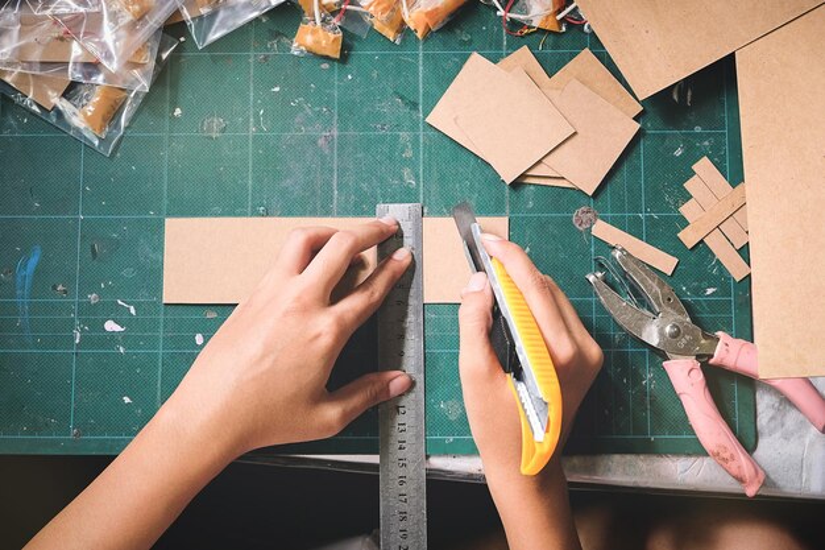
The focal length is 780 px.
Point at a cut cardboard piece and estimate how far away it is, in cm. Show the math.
Location: (258, 247)
Edge pixels: (164, 257), (506, 236)
Size in pixels = sqrt((506 - 164)**2 + (257 - 236)**2) = 343 px
Real size ~ 20.2 cm
Depth = focal length * real size / size in pixels = 780 * 20.2 / 343 = 45.9 cm
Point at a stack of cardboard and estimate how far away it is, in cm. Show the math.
Location: (540, 119)
Edge pixels: (438, 103), (635, 132)
Size in pixels = sqrt((635 - 438)**2 + (132 - 103)**2) = 199 px
Real size ~ 11.7 cm
Depth = focal length * real size / size in pixels = 780 * 11.7 / 199 = 45.9 cm
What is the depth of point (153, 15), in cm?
45.4
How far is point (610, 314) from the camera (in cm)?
45.8
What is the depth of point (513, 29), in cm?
46.8
